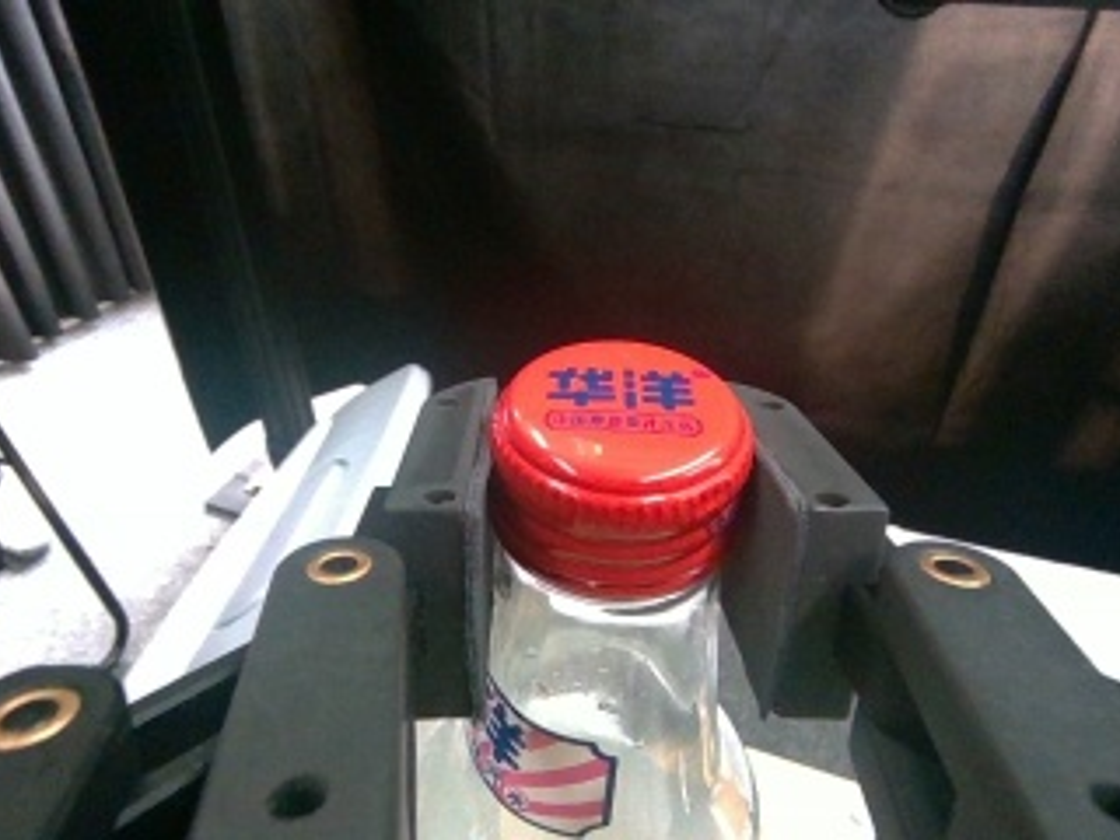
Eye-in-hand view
narrower than 1 cm, the red cap? (yes/no) Answer: no
Can you tell how far the bottle is from the camera in centimeters? Answer: 9.4
